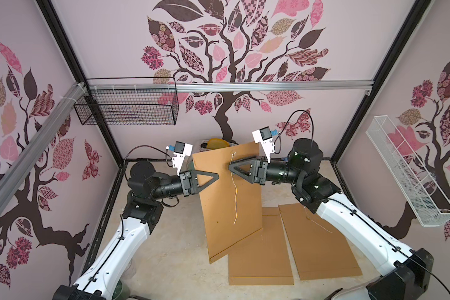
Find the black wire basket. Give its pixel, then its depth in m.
(116, 108), 1.224 m
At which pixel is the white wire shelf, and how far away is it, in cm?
(392, 150), 87.2 cm
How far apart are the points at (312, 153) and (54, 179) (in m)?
0.826
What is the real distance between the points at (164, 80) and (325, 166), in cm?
91.9
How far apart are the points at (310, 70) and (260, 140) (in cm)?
54.1
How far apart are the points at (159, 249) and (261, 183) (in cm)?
55.6
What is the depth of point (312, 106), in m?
1.045
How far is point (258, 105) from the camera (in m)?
1.035
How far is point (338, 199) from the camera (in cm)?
51.7
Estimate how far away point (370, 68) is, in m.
0.906
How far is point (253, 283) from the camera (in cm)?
83.1
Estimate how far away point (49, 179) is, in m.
0.758
